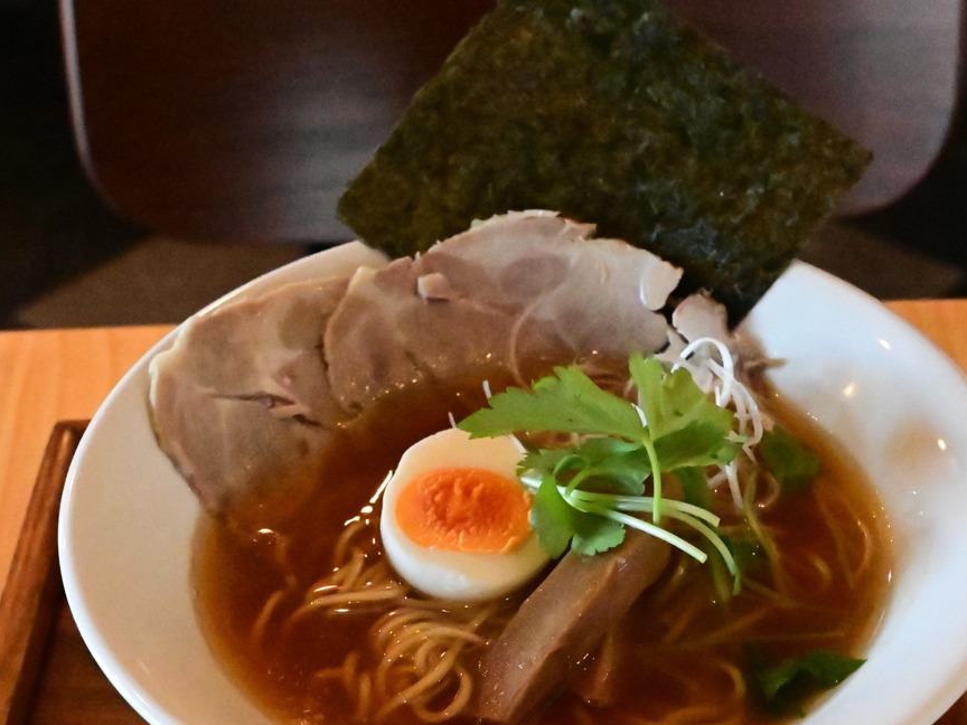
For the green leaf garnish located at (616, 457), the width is 6.6 cm.
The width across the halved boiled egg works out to 4.6 cm.
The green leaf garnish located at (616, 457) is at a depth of 36.6 cm.
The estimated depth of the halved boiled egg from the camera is 39.5 cm.
